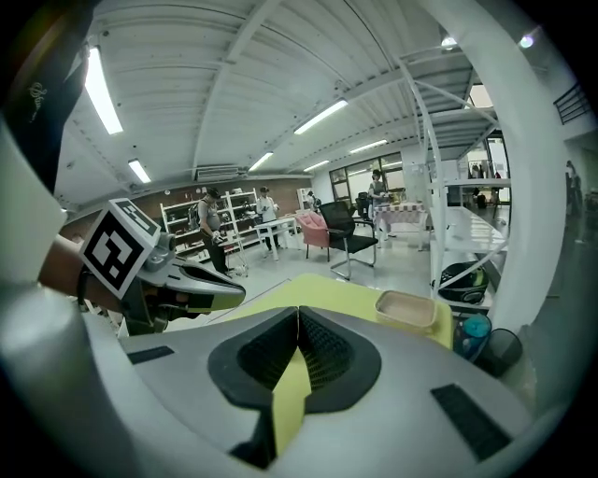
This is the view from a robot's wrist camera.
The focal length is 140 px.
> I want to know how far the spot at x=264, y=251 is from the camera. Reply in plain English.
The spot at x=264, y=251 lies at roughly 3.52 m from the camera.
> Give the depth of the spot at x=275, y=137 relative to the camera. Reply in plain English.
The distance between the lens and the spot at x=275, y=137 is 3.13 m.
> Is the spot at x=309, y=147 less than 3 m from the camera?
No.
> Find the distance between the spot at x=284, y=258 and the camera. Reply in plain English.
The estimated depth of the spot at x=284, y=258 from the camera is 3.03 m.
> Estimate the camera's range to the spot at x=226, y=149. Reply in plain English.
The distance from the camera to the spot at x=226, y=149 is 3.05 m.
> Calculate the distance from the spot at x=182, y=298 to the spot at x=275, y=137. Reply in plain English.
In the real scene, the spot at x=182, y=298 and the spot at x=275, y=137 are separated by 4.01 m, point to point.
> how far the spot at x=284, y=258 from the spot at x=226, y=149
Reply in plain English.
The vector from the spot at x=284, y=258 to the spot at x=226, y=149 has a length of 3.12 m.
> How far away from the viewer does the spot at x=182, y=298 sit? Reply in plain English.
From the lens, the spot at x=182, y=298 is about 0.12 m away.
